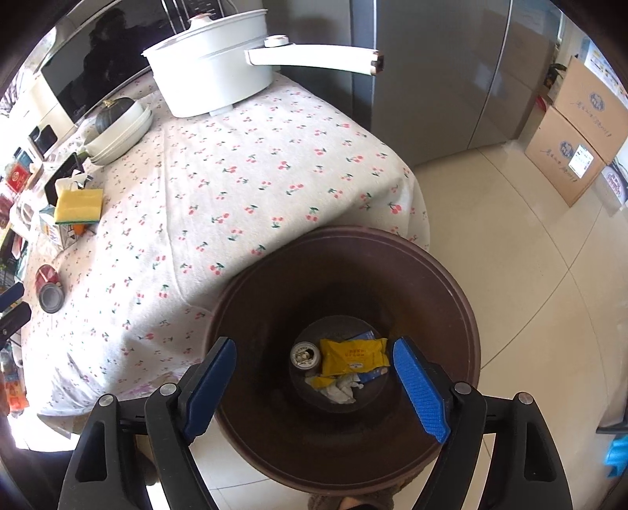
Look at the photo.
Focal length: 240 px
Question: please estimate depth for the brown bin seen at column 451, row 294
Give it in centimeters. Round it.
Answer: 21 cm

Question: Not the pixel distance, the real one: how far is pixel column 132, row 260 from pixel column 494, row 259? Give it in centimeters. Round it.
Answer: 72 cm

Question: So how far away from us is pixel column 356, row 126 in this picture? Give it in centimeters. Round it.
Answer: 27 cm

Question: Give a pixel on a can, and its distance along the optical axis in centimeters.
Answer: column 305, row 355, 40 cm

